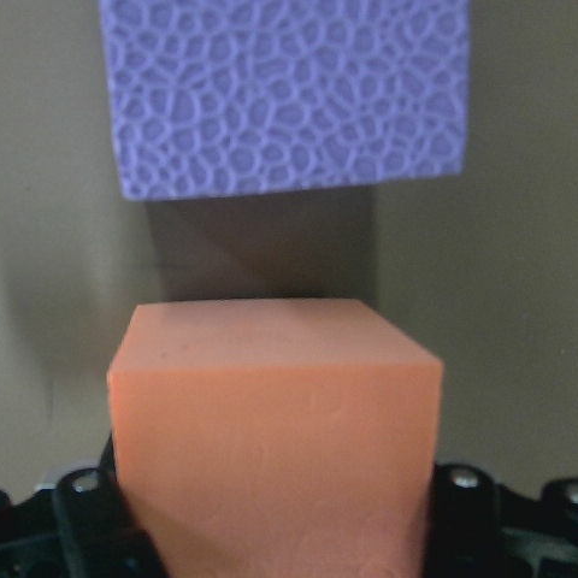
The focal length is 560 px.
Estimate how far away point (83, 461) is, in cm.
12.8
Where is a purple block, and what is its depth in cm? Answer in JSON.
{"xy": [242, 96], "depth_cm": 9.1}
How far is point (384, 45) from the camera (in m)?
0.09
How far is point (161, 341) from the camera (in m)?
0.12
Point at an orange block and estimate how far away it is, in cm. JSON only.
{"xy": [276, 420], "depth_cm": 10.6}
